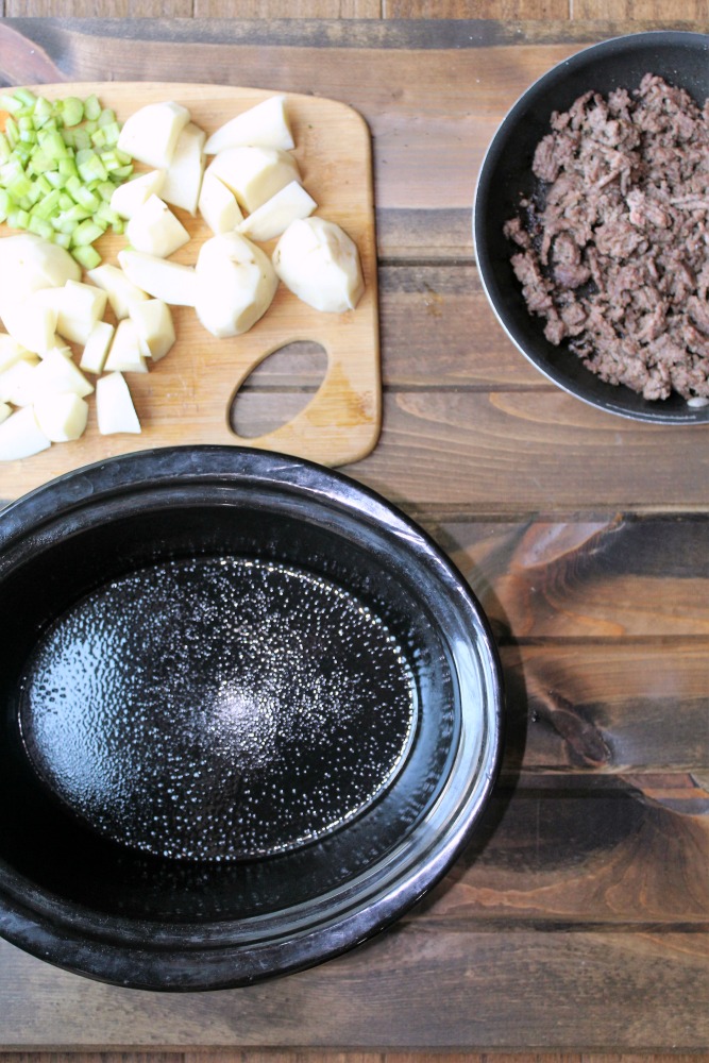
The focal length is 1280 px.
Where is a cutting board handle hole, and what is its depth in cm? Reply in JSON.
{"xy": [276, 377], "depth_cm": 80.1}
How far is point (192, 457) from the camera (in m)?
0.725
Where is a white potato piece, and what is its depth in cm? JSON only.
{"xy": [233, 285], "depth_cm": 76.8}
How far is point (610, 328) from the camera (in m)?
0.784
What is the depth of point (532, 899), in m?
0.797
